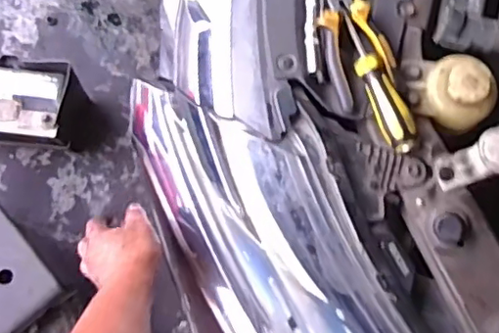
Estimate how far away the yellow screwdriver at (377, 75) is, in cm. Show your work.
Opposite edges: (351, 0), (408, 151)
Actual size across the line of sight ≈ 17.0 cm
Apparent size = √((408 - 351)² + (151 - 0)²) = 161 px
Focal length ≈ 600 px
Depth = focal length × actual size / apparent size = 600 × 17.0 / 161 = 63.4 cm
